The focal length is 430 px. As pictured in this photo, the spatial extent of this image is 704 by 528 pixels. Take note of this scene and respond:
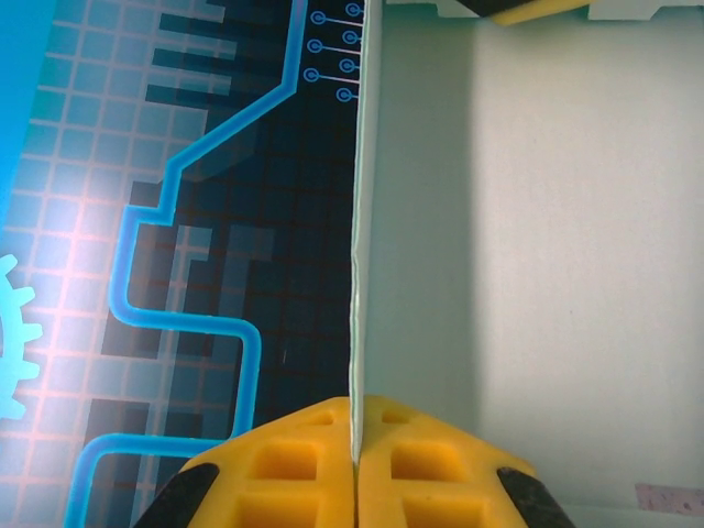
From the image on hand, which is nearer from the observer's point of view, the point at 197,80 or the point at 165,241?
the point at 165,241

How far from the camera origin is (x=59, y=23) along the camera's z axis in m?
0.452

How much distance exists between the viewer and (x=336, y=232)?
1.483 feet

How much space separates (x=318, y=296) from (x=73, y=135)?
302 millimetres

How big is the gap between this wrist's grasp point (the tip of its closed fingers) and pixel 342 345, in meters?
0.343

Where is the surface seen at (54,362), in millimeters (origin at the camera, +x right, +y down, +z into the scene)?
(-281, 94, 400)

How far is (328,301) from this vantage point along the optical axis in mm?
439

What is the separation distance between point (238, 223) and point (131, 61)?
0.214m

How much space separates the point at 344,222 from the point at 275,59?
0.663 feet

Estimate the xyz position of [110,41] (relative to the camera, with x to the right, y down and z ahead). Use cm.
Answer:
(-26.0, -23.9, 45.6)

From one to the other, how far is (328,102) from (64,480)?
1.485 feet

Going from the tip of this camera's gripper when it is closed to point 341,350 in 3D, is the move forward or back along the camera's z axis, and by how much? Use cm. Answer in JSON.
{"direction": "forward", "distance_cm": 33.8}

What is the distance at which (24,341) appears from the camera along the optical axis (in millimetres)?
400

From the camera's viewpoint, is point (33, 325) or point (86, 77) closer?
point (33, 325)

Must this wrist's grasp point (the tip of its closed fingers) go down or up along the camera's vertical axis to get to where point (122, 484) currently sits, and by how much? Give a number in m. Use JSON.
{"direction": "down", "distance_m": 0.169}

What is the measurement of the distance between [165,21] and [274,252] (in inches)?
11.29

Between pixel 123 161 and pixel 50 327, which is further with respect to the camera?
pixel 123 161

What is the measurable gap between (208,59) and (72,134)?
162 mm

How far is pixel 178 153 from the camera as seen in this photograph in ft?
1.466

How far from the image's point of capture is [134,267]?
42.3 centimetres

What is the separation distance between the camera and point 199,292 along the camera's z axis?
16.78 inches

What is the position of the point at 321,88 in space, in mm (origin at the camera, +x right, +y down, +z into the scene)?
(-34, -196, 478)

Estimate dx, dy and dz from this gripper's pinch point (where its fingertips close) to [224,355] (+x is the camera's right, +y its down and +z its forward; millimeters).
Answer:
(-126, 56, 326)

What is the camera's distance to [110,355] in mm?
407

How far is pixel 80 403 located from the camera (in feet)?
1.303
